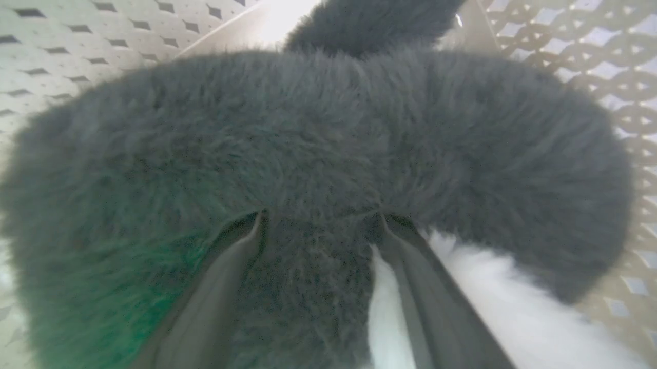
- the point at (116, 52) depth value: 11.7 centimeters
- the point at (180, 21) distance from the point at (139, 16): 1.7 centimeters
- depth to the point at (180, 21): 11.8 centimeters
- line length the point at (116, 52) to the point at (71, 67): 2.1 centimeters
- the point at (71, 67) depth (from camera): 11.1 centimeters
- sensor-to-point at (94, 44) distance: 10.7 centimeters
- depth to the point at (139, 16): 10.6 centimeters
